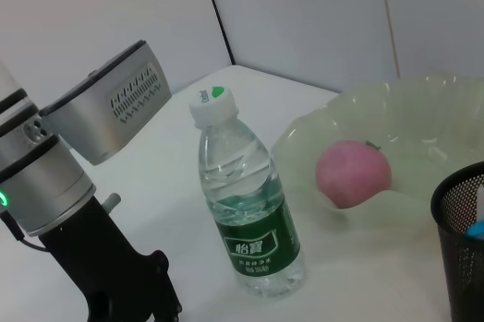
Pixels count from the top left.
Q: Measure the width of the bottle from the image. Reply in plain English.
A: Roughly 58 mm.
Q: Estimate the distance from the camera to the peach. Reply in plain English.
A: Approximately 489 mm.
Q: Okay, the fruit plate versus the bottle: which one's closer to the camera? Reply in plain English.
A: The bottle is closest.
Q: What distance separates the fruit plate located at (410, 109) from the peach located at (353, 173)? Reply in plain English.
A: 135 mm
